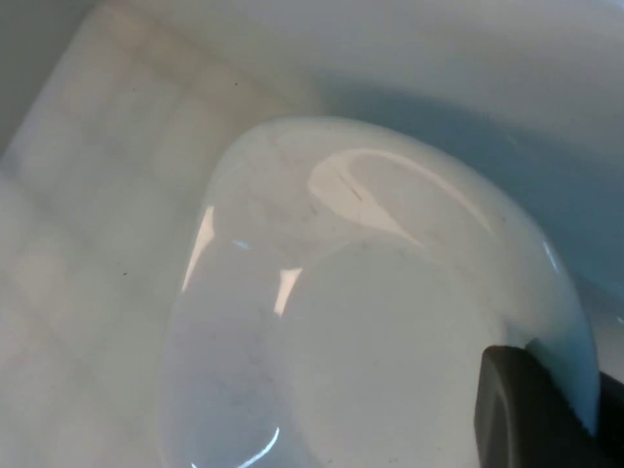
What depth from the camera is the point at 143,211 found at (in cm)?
27.8

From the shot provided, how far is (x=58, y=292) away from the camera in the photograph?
291mm

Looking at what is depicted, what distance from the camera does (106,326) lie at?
273 millimetres

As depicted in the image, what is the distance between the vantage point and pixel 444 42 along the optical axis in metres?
0.230

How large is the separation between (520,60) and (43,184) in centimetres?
24.1

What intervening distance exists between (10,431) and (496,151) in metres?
0.258

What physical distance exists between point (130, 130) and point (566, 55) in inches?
7.80

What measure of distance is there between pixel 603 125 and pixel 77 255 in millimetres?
237

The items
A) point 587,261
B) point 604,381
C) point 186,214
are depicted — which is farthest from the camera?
point 186,214

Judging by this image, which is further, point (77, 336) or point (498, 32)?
point (77, 336)

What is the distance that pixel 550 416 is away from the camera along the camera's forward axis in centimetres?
8.9

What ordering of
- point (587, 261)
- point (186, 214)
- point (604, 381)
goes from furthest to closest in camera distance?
point (186, 214), point (587, 261), point (604, 381)

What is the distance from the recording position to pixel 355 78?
244 mm

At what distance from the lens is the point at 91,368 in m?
0.272

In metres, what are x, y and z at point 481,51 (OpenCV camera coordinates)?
(0.064, -0.069, 0.224)

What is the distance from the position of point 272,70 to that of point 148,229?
0.304ft

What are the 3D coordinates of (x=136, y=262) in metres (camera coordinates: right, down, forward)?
(-0.081, 0.013, 0.273)

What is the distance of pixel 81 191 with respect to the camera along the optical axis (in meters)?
0.298

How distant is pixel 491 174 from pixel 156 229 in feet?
0.492

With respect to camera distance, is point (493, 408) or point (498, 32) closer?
point (493, 408)

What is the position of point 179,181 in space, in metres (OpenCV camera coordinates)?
(-0.061, -0.024, 0.272)

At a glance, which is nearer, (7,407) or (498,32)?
(498,32)

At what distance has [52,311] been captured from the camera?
0.952 feet
